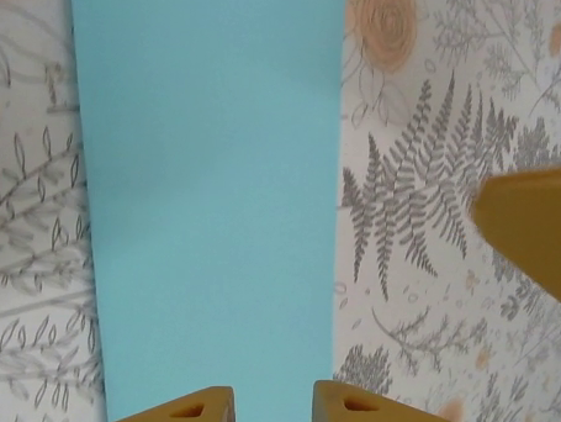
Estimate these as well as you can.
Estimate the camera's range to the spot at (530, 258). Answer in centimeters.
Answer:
13.0 cm
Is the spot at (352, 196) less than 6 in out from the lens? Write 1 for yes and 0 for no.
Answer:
0
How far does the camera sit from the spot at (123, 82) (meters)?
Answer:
0.125 m
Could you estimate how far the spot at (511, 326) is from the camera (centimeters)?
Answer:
33.7 cm
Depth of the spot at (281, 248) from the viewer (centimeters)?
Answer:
17.3 cm
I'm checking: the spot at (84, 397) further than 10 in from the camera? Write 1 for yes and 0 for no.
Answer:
0
